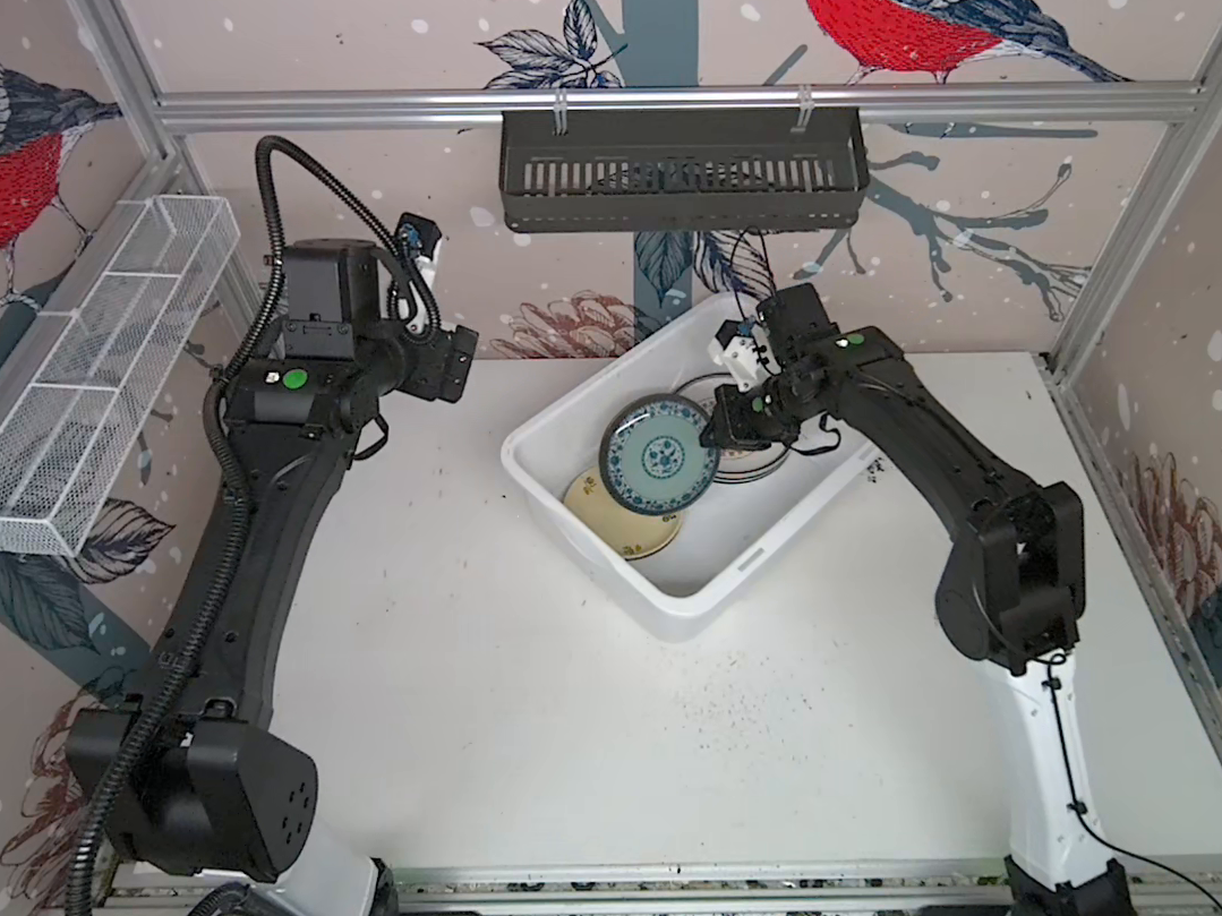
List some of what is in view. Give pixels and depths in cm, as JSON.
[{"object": "white wire mesh basket", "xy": [52, 467], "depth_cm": 72.5}]
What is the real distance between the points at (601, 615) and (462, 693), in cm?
18.1
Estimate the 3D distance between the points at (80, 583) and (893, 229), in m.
1.050
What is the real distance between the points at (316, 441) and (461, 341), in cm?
22.9
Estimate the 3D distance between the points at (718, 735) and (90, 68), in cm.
98.0
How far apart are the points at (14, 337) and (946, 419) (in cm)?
83.4
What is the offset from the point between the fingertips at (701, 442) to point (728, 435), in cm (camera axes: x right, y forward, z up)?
1.9, -11.2, 0.8
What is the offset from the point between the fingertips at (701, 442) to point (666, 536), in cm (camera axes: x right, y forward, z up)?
-4.0, 3.6, -11.6
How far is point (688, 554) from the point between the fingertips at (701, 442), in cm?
14.3
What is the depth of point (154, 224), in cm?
91.8
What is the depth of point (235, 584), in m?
0.462
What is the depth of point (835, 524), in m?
1.056
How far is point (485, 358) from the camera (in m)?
1.266
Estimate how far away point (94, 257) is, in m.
0.846
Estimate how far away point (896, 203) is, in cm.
108.1
